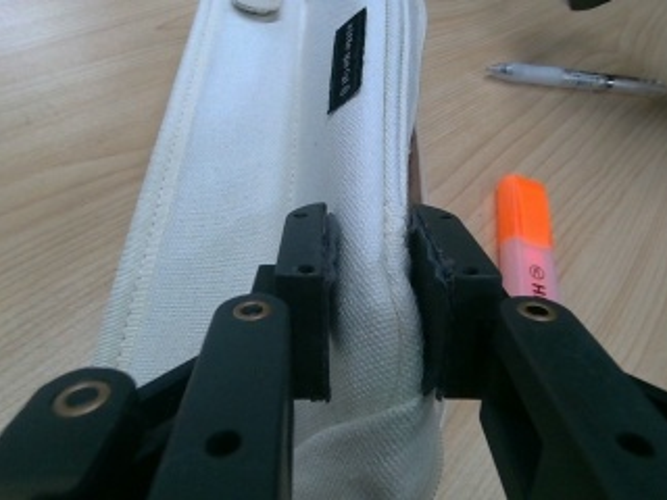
Estimate the distance between the camera and the spot at <224, 373>. Roughly is fine. Answer: Roughly 61 millimeters
Judging by depth only, is the spot at <134, 132> nearer to the viewer than the spot at <595, 34>? Answer: Yes
distance from camera to the spot at <563, 51>? Roughly is fine. Answer: Roughly 326 millimeters
